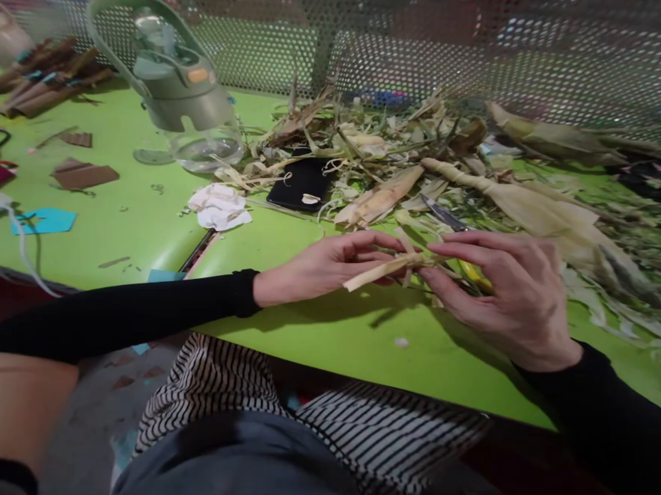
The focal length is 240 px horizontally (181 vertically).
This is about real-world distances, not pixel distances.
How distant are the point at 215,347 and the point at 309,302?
0.927 feet

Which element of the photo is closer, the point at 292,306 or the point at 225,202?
the point at 292,306

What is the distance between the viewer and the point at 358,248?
227 millimetres

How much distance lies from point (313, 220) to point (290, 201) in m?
0.050

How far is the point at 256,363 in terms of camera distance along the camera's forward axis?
44.5 cm

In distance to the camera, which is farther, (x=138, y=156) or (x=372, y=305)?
(x=138, y=156)

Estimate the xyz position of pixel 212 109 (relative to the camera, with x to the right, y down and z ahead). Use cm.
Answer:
(-14.4, -22.5, 25.9)

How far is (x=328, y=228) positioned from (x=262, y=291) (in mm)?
163

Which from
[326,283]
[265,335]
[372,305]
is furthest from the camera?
[372,305]

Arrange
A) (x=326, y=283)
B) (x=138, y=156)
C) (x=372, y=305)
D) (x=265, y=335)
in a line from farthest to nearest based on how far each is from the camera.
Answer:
(x=138, y=156)
(x=372, y=305)
(x=265, y=335)
(x=326, y=283)

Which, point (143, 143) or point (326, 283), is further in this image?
point (143, 143)

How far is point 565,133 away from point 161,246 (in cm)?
64.6

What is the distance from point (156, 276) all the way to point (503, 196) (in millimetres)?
464

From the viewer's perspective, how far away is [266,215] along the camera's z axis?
0.312 metres

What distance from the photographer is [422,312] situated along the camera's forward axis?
0.288 metres

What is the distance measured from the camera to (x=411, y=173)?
363 millimetres

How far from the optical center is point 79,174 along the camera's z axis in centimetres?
28.1

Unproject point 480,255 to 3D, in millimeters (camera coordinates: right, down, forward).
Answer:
(102, 6, 192)

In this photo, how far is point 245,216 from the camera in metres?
0.303

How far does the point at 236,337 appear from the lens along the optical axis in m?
0.229

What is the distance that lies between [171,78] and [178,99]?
0.088 feet

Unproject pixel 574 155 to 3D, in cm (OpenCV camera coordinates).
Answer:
(39.1, -20.2, 47.6)

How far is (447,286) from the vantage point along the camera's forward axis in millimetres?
221
